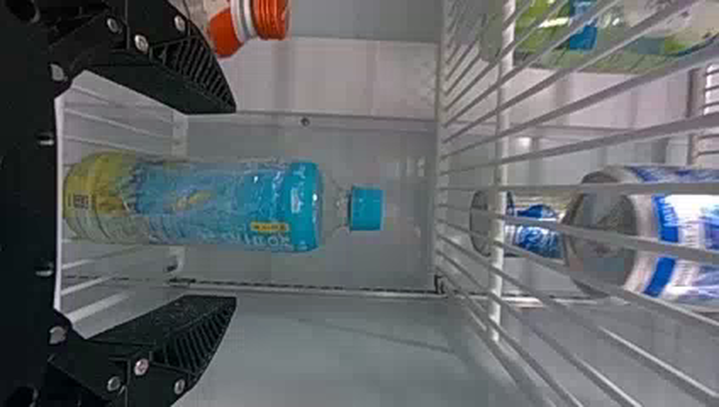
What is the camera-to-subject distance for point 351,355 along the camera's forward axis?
0.244 metres

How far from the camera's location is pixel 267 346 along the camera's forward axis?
9.88 inches

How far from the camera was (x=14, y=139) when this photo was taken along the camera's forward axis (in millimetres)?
66

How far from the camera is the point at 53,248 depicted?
74mm

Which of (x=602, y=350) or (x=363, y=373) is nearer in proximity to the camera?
(x=363, y=373)

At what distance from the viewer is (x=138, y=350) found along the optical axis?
11.3cm

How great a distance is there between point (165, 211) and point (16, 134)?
0.591 feet

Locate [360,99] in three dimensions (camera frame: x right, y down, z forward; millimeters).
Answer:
(-5, -113, 404)

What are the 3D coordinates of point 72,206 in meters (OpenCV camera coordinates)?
(-0.190, 0.003, 0.236)

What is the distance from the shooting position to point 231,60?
400 millimetres

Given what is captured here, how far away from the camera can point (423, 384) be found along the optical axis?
21.0 centimetres

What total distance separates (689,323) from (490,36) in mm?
226

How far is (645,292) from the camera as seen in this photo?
12.1 centimetres

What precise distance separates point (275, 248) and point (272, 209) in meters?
0.033

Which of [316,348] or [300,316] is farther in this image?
[300,316]

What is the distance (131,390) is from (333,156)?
327mm

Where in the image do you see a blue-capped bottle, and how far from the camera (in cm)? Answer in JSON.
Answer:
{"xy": [204, 204], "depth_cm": 23.2}

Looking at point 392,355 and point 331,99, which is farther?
point 331,99
